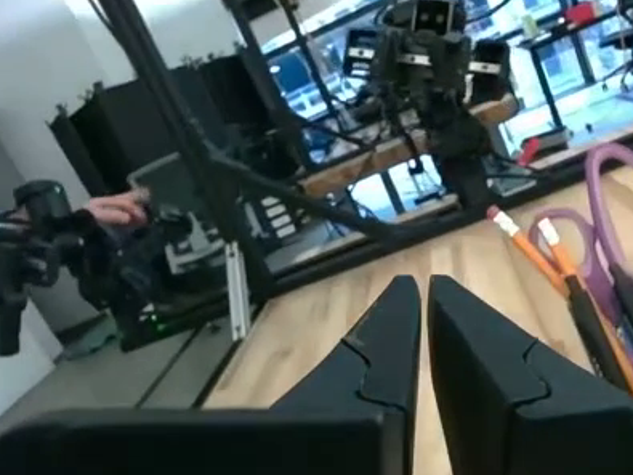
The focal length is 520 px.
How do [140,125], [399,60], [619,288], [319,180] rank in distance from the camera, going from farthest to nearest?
[140,125]
[319,180]
[399,60]
[619,288]

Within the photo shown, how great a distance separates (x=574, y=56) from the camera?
4.005 metres

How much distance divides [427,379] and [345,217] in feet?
1.300

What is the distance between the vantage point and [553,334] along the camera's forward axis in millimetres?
418

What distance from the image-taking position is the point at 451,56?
545mm

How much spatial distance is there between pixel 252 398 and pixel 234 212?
325 millimetres

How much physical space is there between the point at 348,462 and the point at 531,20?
465.9 centimetres

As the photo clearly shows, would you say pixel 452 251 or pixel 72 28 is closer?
pixel 452 251

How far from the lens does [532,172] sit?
2.376 feet

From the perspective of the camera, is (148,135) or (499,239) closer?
(499,239)

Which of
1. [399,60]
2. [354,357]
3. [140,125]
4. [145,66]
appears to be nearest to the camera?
[354,357]

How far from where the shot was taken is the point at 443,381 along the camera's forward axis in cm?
9.0

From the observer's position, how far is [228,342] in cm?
78.1

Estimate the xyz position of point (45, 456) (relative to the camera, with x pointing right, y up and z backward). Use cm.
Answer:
(-1.7, -1.4, -3.7)

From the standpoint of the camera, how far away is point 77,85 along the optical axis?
4.257 meters

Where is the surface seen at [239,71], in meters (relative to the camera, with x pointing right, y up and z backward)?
(-0.459, 1.014, -3.216)

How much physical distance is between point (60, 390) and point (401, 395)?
421.9 cm

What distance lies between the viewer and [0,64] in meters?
4.313

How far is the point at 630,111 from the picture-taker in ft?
11.824

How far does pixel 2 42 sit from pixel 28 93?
41.0cm

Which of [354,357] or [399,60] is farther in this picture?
[399,60]

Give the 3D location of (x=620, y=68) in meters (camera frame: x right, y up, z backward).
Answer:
(2.530, 1.405, -3.974)

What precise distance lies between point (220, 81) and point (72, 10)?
5.617 feet
